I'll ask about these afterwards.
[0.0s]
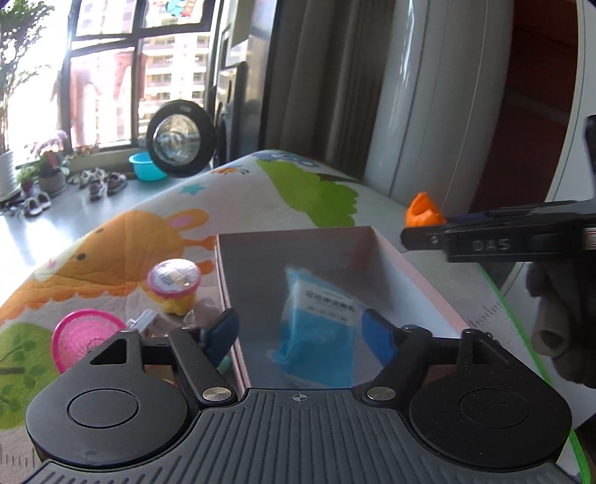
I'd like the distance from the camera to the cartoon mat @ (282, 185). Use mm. 521 millimeters
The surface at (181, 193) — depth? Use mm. 449 millimeters
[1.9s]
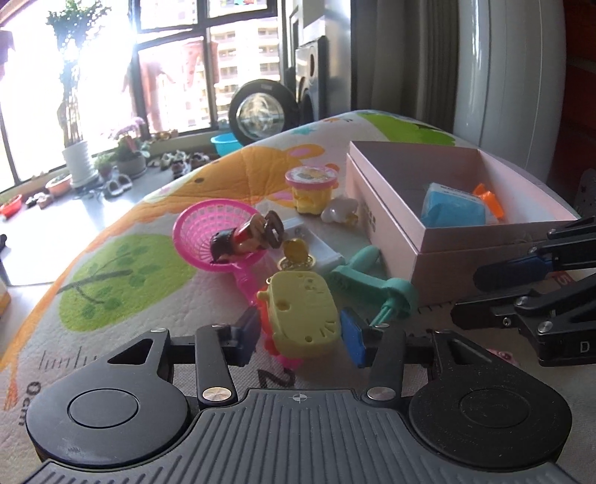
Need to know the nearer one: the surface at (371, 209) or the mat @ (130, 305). the mat @ (130, 305)
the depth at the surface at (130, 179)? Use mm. 1946 millimeters
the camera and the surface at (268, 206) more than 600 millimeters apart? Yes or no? no
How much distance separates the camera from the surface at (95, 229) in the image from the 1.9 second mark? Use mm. 1374 millimeters
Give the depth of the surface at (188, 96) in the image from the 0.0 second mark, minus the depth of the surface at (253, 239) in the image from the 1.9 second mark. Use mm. 1845 millimeters
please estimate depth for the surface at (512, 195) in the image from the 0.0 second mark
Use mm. 709 millimeters
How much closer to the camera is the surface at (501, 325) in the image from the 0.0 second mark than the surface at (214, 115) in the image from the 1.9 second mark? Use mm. 1964 millimeters
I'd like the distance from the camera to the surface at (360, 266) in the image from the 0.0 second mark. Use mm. 371 millimeters
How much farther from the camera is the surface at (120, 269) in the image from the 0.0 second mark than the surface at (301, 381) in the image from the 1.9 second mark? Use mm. 152 millimeters
